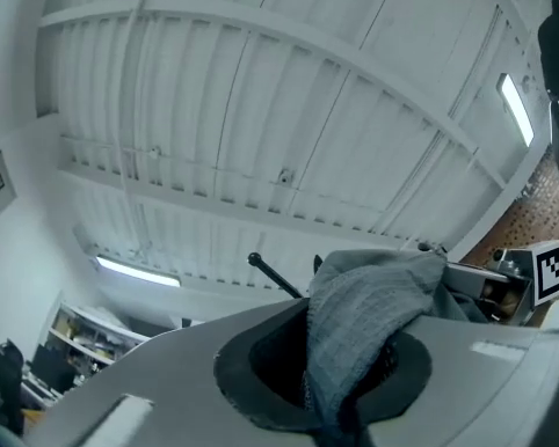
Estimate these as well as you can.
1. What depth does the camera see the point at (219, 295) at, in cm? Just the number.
253.6
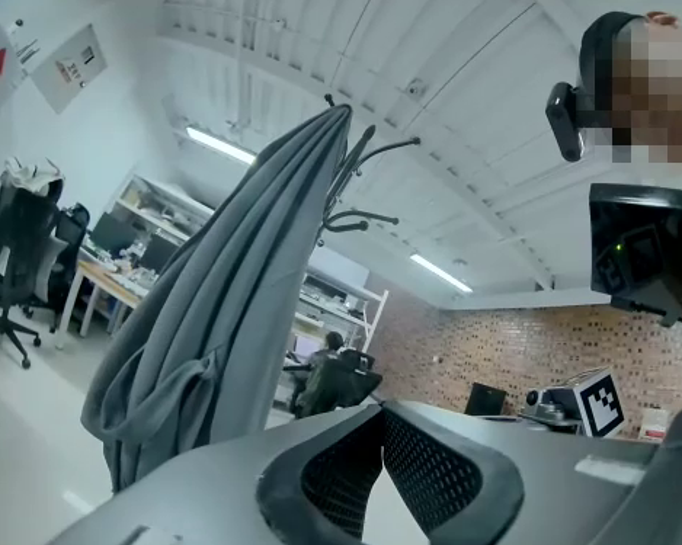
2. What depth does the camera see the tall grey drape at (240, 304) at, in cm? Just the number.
23.7
